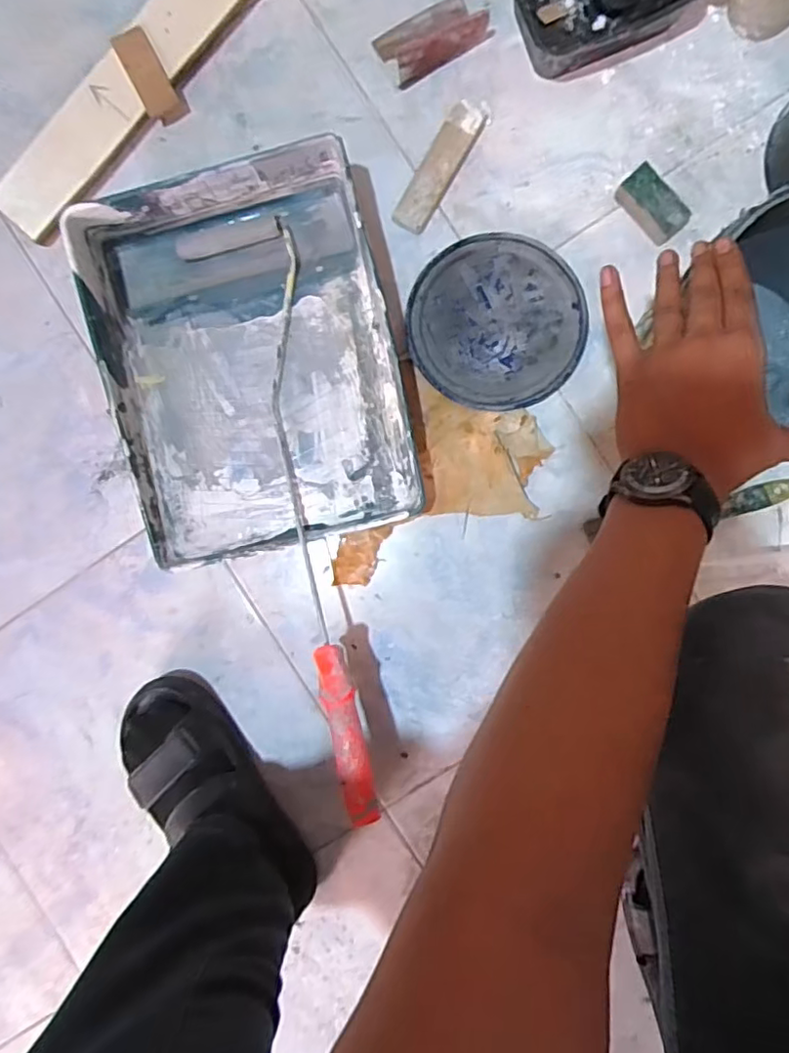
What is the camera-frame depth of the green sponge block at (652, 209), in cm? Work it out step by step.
Opposite edges: (627, 176), (678, 233)
Actual size across the view ~ 7.6 cm
Size in pixels = sqrt((678 - 627)**2 + (233 - 176)**2) = 76 px
Focal length ~ 600 px
Depth = focal length * actual size / size in pixels = 600 * 7.6 / 76 = 60.0 cm
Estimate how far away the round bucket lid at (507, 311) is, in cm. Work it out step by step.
Opposite edges: (405, 321), (589, 321)
Actual size across the view ~ 18.7 cm
Size in pixels = 589 - 405 = 184 px
Depth = focal length * actual size / size in pixels = 600 * 18.7 / 184 = 61.0 cm
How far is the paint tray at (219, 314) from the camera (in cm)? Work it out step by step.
Opposite edges: (197, 170), (296, 542)
Actual size across the view ~ 38.5 cm
Size in pixels = sqrt((296 - 197)**2 + (542 - 170)**2) = 385 px
Depth = focal length * actual size / size in pixels = 600 * 38.5 / 385 = 60.0 cm
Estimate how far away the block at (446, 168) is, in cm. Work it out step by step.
Opposite edges: (475, 105), (403, 229)
Actual size across the view ~ 14.7 cm
Size in pixels = sqrt((475 - 403)**2 + (229 - 105)**2) = 143 px
Depth = focal length * actual size / size in pixels = 600 * 14.7 / 143 = 61.7 cm
